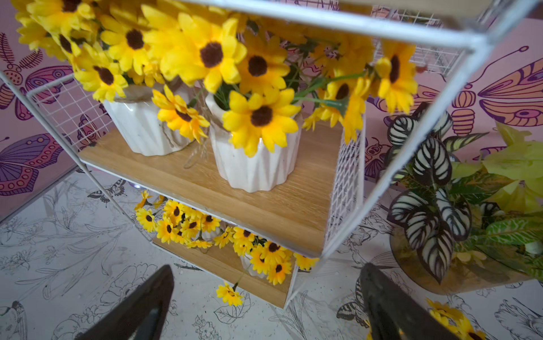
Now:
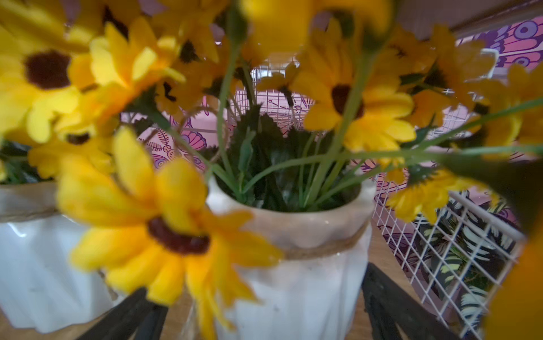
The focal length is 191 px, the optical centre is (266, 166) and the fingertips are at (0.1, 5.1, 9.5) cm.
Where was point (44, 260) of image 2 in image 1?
[141, 122]
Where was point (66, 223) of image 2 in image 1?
[145, 106]
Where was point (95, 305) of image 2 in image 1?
[164, 148]
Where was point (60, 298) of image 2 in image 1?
[149, 141]
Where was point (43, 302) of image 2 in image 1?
[143, 142]
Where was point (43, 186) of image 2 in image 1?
[134, 87]
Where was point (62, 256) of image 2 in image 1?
[147, 122]
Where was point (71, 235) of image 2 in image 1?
[148, 112]
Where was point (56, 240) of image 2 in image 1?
[143, 113]
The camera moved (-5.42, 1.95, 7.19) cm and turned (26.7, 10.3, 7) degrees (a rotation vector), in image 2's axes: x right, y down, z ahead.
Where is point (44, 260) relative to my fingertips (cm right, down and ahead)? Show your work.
In image 1: (141, 122)
Lens distortion: small
Without the rotation = (141, 122) rotated by (-26.7, -10.3, -7) degrees = (81, 234)
Shift in x = 81 − 44 = 37 px
Pixels from centre = 81 − 266 = -185 px
Depth = (focal length × move right − pixels from centre × move ahead) / shift = (191 × (-5.42) − (-185) × 7.19) / 37 = (-1035.22 − (-1330.15)) / 37 = 294.93 / 37 = 8.0 cm
Right of the camera ≈ -9.4 cm
Down from the camera ≈ 3.7 cm
From the fingertips = (right, down, depth) − fingertips = (-9.4, 3.7, 8.0) − (0.1, 5.1, 9.5) = (-9.5, -1.4, -1.5) cm
Between the fingers? no
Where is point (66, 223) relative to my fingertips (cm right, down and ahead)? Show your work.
In image 1: (145, 106)
Lens distortion: small, but non-square pixels can throw off triangulation
Estimated depth ≈ 8.8 cm
Right of the camera ≈ -9.3 cm
Down from the camera ≈ 2.5 cm
From the fingertips = (right, down, depth) − fingertips = (-9.3, 2.5, 8.8) − (0.1, 5.1, 9.5) = (-9.4, -2.6, -0.7) cm
Between the fingers? no
